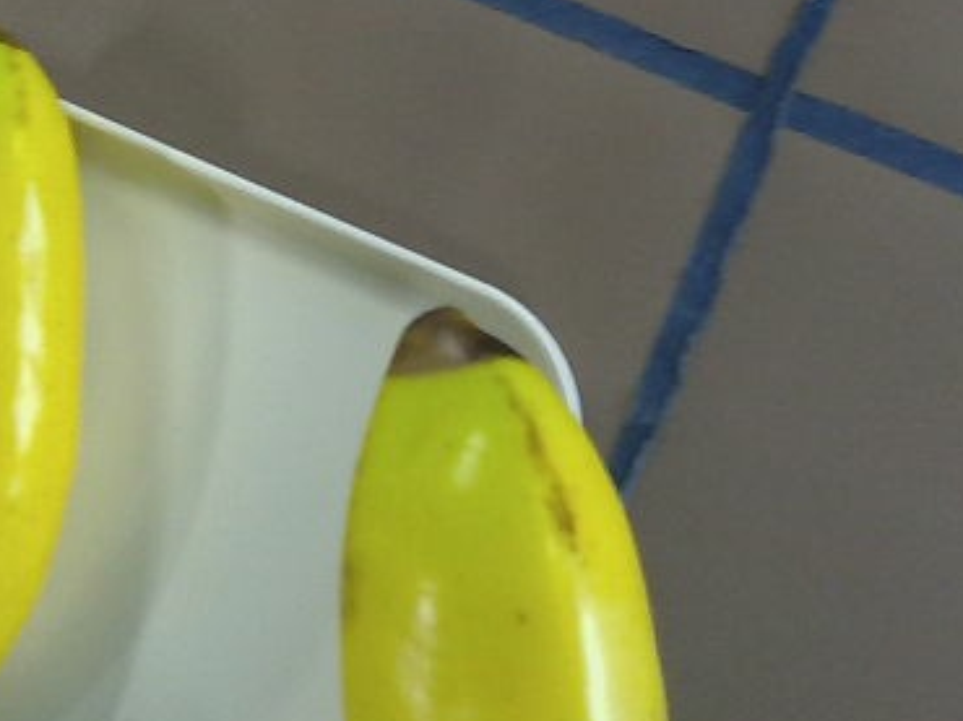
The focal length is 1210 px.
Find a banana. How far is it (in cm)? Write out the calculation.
Pixel: (498, 639)
Opposite edges: (344, 555), (636, 555)
Size in pixels = 636 − 344 = 292 px
Real size ≈ 3.4 cm
Distance from the camera = focal length × real size / size in pixels = 1210 × 3.4 / 292 = 14.1 cm
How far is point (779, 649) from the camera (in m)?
0.28
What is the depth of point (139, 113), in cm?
31.6
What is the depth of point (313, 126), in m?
0.31
